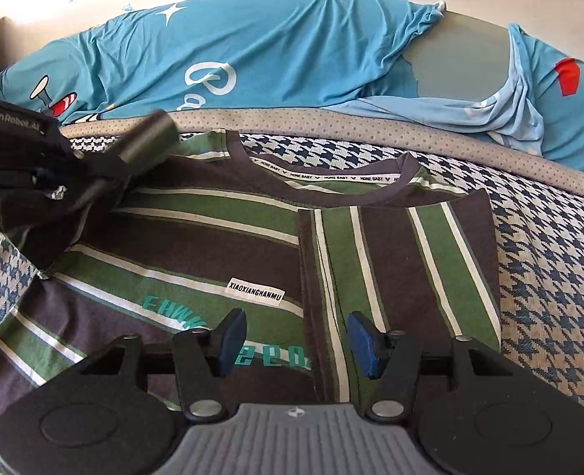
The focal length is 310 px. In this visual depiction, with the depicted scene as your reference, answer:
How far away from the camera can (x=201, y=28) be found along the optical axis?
33.0cm

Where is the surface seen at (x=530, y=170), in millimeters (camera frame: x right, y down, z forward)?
(286, -82, 286)

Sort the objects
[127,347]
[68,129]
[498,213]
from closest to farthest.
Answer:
1. [127,347]
2. [498,213]
3. [68,129]

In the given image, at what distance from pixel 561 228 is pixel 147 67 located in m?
0.559

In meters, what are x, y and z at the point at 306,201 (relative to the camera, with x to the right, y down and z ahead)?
(0.012, -0.029, 0.252)

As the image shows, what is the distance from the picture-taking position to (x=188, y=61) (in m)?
0.353

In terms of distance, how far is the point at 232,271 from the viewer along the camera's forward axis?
20.8 cm

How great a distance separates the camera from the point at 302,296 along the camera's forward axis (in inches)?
7.68

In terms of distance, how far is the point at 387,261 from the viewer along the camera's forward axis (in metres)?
0.209

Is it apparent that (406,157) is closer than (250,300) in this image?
No

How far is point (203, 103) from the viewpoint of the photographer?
37.1 centimetres

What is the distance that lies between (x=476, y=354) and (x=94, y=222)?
0.927 ft

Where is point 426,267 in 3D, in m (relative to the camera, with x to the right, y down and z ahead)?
(0.094, 0.020, 0.203)

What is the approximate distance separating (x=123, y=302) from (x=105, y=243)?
63mm

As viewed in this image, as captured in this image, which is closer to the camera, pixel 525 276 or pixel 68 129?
pixel 525 276

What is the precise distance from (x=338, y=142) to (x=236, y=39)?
18.7 centimetres

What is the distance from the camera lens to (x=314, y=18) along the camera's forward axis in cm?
30.1

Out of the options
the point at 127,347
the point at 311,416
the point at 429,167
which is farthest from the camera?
the point at 429,167

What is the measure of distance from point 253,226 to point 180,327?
9.3 centimetres

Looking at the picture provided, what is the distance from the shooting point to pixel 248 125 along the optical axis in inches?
13.81

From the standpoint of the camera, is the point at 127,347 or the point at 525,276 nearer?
the point at 127,347

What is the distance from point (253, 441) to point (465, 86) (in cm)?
39.4

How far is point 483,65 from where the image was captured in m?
0.278
